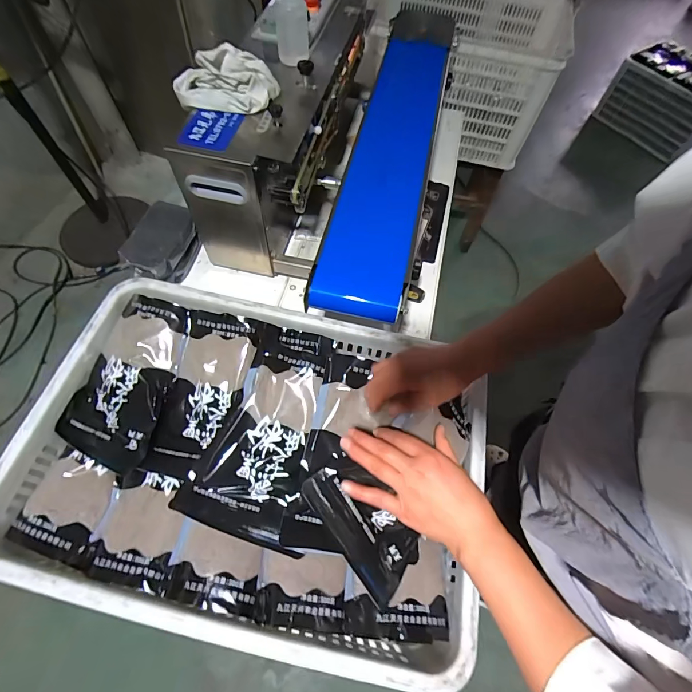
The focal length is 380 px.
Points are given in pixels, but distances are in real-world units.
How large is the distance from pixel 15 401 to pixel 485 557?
1606 millimetres

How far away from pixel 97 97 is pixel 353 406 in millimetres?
1860

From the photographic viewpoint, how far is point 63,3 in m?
1.232

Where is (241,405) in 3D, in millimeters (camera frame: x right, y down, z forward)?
(-143, 80, 515)

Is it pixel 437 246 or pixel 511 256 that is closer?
pixel 437 246

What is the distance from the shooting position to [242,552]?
1.522 ft

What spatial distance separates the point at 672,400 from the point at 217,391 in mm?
485

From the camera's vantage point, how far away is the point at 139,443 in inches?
21.15

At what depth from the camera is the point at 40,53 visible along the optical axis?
131.4cm

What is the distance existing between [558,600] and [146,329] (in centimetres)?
58.2

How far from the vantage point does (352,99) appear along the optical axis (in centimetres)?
101.7

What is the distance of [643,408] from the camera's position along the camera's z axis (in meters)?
0.213

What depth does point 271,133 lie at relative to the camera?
0.557 metres

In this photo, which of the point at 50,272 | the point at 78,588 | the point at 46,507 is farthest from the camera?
the point at 50,272

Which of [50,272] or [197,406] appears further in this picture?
[50,272]

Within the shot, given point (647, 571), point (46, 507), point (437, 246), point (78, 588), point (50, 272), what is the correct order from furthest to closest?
point (50, 272) > point (437, 246) > point (46, 507) > point (78, 588) > point (647, 571)

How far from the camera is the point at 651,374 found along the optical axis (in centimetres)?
21.6

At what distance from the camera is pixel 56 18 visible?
123.6 cm

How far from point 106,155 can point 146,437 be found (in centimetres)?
184.3

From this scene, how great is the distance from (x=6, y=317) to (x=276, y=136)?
1.521 metres

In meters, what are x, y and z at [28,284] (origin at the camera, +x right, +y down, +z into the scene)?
(-1.300, -0.257, 1.524)

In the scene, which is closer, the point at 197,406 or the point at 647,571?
the point at 647,571

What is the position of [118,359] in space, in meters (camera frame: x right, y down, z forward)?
(-0.336, 0.019, 0.553)
